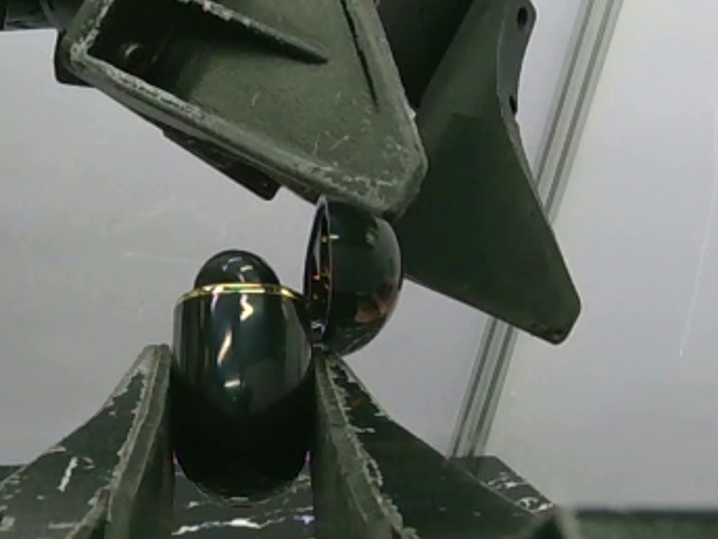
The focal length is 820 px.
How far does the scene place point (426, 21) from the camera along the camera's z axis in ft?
0.83

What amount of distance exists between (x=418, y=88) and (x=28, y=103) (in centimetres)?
56.8

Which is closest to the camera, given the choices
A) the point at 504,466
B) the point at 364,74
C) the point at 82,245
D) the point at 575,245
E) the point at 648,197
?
the point at 364,74

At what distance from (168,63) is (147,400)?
90mm

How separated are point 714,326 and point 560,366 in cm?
20.7

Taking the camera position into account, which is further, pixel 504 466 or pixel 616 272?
pixel 504 466

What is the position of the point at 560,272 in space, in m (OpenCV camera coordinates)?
(0.052, 0.001, 0.221)

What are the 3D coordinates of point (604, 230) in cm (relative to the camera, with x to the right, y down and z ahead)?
(27.3, -4.4, 96.0)

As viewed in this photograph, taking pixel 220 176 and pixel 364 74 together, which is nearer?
pixel 364 74

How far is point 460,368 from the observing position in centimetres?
106.8

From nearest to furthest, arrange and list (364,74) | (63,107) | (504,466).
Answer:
(364,74), (63,107), (504,466)

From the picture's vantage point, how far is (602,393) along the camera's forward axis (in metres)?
0.95

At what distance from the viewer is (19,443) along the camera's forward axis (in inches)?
32.09

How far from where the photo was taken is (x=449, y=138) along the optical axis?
252 millimetres

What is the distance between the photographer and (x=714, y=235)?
84.6 centimetres

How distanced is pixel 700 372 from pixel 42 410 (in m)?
0.66

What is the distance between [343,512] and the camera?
0.288 ft

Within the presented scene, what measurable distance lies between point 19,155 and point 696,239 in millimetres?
667

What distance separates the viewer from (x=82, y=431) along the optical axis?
3.95 inches

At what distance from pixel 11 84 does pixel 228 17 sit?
627 millimetres

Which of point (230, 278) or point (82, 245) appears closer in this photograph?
point (230, 278)

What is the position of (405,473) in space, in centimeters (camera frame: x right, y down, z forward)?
(0.5, 2.2, 9.0)

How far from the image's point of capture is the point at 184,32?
6.88 inches
